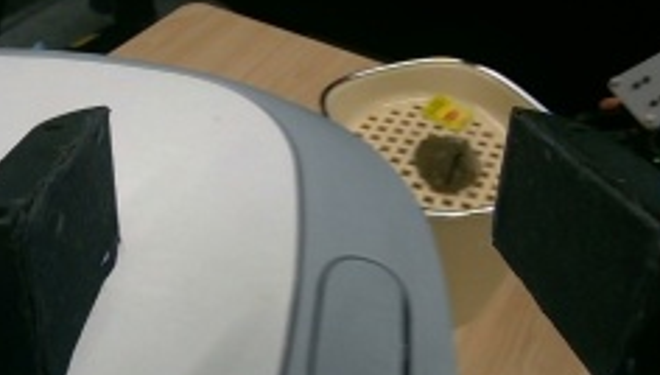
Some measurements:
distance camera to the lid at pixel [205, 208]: 0.151 m
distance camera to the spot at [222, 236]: 0.146 m
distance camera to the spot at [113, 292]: 0.132 m
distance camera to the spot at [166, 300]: 0.132 m
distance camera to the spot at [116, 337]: 0.125 m
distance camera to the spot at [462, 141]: 0.400 m
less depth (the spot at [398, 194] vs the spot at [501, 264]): the spot at [398, 194]
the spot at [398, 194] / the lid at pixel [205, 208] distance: 0.053 m
